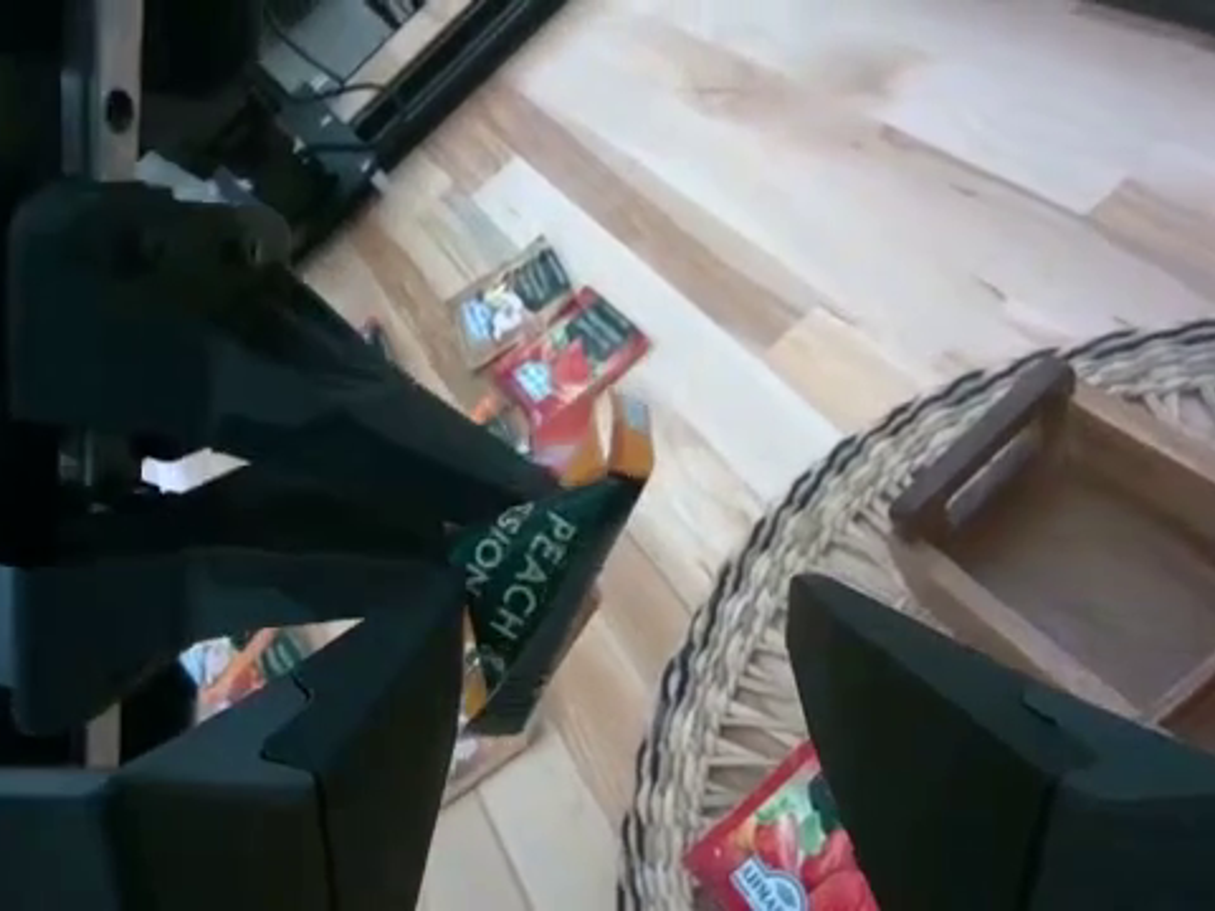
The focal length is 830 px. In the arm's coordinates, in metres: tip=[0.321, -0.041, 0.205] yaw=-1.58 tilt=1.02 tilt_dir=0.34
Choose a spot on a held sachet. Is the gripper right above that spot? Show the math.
Held sachet: pixel (542, 588)
Where the gripper would land: (629, 599)
Gap right in the picture: about -0.009 m
Gap up in the picture: about 0.001 m
Picture right, in the arm's axes = (cos(yaw), sin(yaw)) = (cos(-1.58), sin(-1.58)) = (-0.009, -1.000)
Picture up, in the arm's axes = (-sin(yaw), cos(yaw)) = (1.000, -0.009)
Move = gap right * picture right + gap up * picture up = -0.009 * (-0.009, -1.000) + 0.001 * (1.000, -0.009) = (0.001, 0.009) m
Target = tip + move = (0.321, -0.041) + (0.001, 0.009) = (0.322, -0.032) m
Distance to move = sqrt(0.001^2 + 0.009^2) = 0.009 m
Lined up (within 0.02 m)? 0.009 < 0.02, so yes
